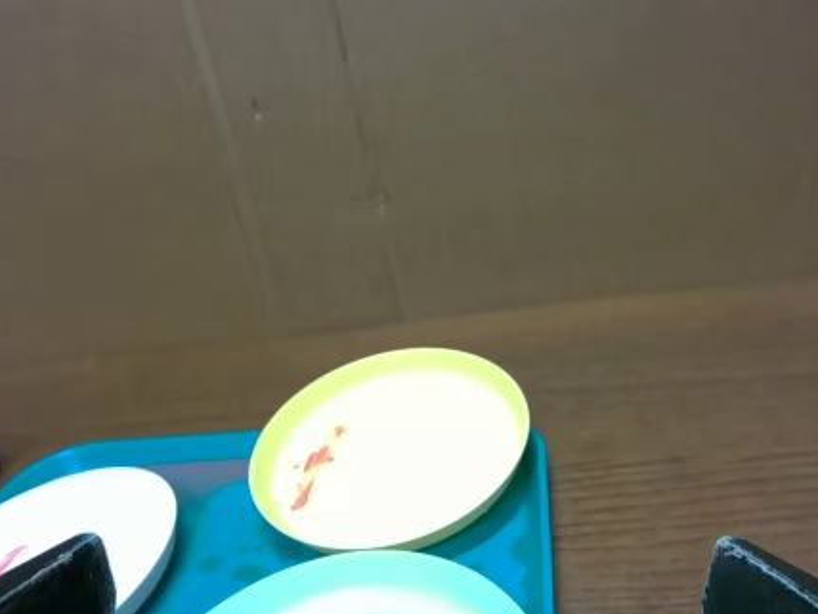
> I need to line up with the green plate at (x=394, y=444). How far sideways?
Left by 9 millimetres.
> Report the distance the green plate at (x=394, y=444) lies ahead of the fingertips along the gripper's heading.
About 286 millimetres.
